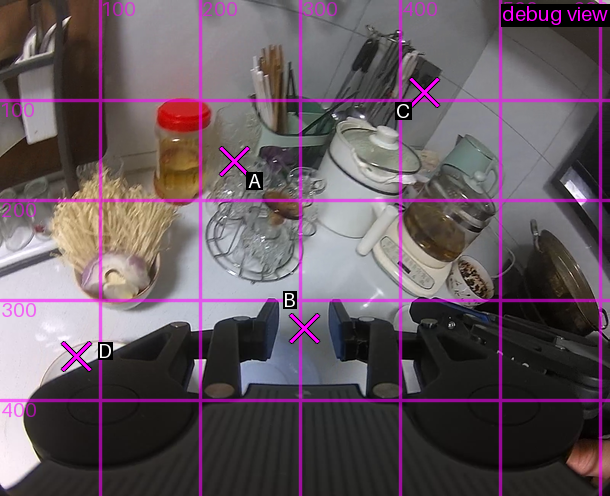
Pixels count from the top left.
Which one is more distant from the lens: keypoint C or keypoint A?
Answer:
keypoint C
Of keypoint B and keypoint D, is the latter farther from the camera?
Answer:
no
